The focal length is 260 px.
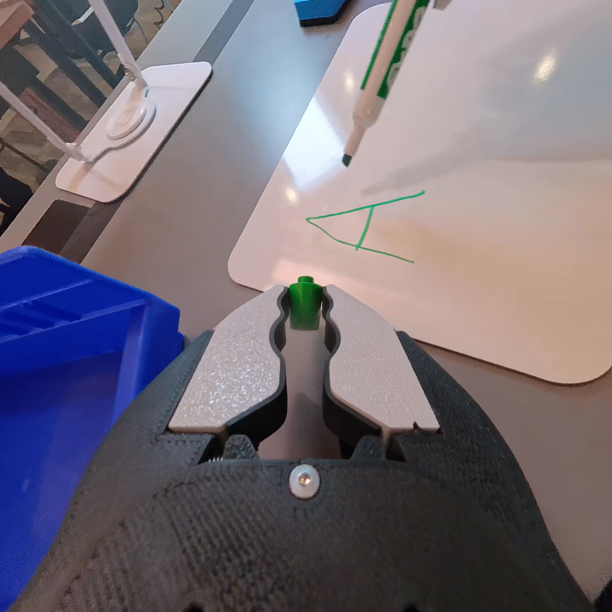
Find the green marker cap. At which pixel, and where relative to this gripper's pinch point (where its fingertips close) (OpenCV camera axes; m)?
(304, 306), offset (0.000, 0.009, -0.015)

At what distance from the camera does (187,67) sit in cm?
34.6

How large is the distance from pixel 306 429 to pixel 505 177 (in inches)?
7.74

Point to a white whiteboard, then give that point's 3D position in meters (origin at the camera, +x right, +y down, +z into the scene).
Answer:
(480, 298), at (0.097, -0.004, 0.142)

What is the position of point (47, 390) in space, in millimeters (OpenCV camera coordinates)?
(-219, 72, 218)

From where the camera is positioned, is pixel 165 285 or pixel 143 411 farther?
pixel 165 285

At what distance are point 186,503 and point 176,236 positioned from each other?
9.48 inches

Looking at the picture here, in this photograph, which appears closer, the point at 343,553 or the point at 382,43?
the point at 343,553

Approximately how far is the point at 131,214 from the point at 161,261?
0.09 metres

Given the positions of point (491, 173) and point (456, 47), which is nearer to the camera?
point (491, 173)

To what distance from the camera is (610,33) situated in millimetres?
172

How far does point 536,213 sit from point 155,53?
56.9 centimetres

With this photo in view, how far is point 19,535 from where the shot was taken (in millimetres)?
179

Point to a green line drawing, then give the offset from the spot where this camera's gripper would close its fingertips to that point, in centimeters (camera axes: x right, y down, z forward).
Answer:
(364, 228), offset (4.1, -4.5, 3.6)

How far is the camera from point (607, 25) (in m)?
0.17

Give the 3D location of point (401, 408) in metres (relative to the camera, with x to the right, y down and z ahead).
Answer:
(0.025, 0.027, 0.068)

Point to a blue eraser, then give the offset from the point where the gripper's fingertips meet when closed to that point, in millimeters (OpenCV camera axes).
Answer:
(317, 13), offset (13, -309, 135)

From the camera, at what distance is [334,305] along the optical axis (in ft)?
0.36

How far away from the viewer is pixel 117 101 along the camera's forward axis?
37.3 cm

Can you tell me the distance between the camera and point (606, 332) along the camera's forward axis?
120 millimetres

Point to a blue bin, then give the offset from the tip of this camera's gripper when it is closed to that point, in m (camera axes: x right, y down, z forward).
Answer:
(66, 347), offset (-0.185, 0.041, 0.054)

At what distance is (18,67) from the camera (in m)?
1.02
